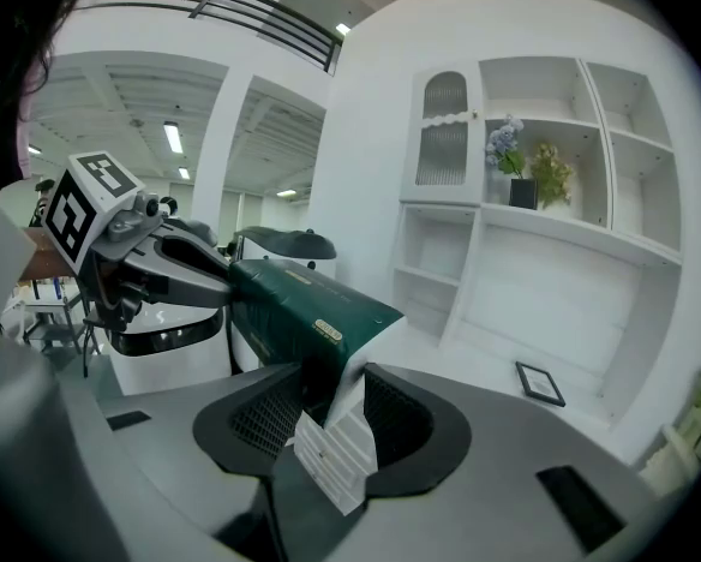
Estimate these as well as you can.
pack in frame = yes
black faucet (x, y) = not visible
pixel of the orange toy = not in the image
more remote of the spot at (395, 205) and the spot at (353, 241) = spot at (353, 241)
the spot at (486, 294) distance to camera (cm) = 68.5
